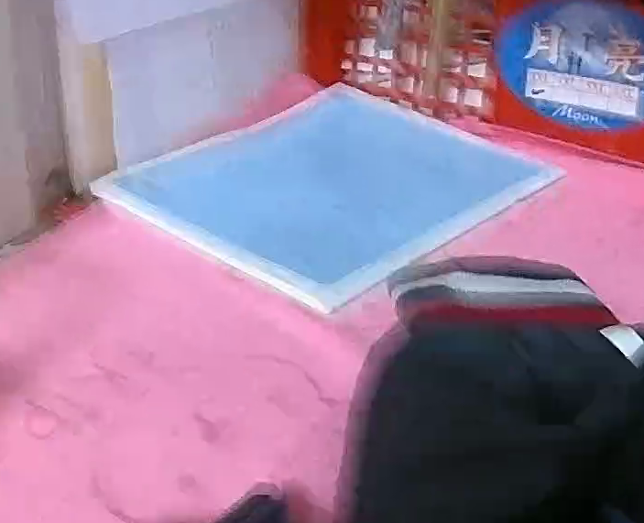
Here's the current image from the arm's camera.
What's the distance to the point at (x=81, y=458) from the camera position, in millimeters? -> Around 208 mm
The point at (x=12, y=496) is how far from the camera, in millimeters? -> Around 196 mm
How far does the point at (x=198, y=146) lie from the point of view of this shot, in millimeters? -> Around 383 mm
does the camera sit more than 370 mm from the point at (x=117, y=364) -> No
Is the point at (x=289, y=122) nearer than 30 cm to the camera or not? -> No
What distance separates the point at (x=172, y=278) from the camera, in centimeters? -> Around 30.8 cm
